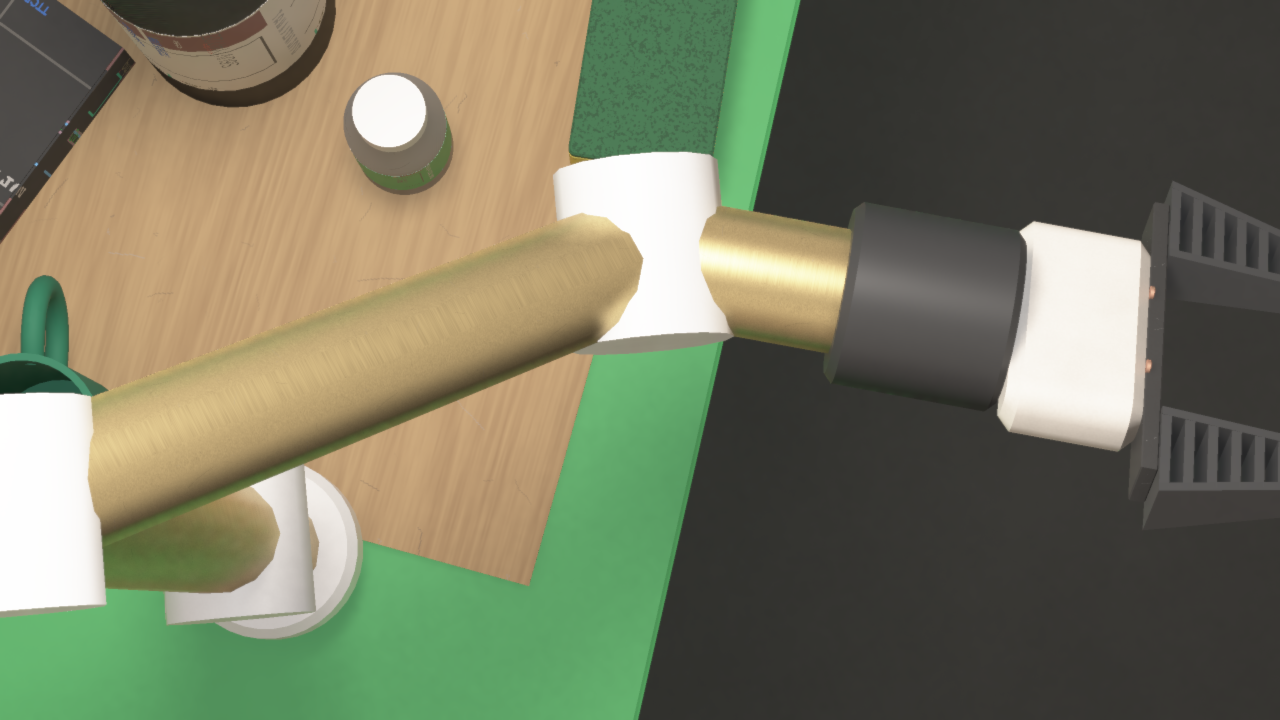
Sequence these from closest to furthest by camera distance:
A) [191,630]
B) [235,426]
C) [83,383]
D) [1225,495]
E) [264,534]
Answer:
[235,426]
[1225,495]
[264,534]
[83,383]
[191,630]

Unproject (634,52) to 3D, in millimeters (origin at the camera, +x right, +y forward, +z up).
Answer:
(-2, 1338, 131)

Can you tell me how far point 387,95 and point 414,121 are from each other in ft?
0.05

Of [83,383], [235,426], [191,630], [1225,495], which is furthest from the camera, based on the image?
[191,630]

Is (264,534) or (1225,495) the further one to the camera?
(264,534)

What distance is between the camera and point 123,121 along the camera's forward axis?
1.37 meters

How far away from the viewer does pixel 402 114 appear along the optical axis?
128.4cm

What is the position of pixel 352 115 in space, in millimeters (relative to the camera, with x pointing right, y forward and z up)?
(-119, 1302, 101)

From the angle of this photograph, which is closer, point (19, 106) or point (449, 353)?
point (449, 353)

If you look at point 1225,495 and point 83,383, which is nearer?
point 1225,495

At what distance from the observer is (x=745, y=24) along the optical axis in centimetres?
138.1

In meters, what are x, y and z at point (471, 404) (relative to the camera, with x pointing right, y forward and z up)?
(-0.073, 1.361, -0.019)

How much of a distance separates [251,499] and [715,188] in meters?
0.22

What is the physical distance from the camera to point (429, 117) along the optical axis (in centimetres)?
129.9

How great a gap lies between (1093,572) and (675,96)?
2.904 feet

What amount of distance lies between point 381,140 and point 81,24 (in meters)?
0.16

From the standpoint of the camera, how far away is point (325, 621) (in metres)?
1.34

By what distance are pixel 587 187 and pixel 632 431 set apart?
29.5cm

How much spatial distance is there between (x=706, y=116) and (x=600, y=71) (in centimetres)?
4.9

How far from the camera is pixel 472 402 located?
1361 millimetres

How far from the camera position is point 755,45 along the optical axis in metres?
1.38

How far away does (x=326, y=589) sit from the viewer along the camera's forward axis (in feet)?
4.33

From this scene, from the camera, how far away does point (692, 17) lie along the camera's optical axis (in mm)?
1340
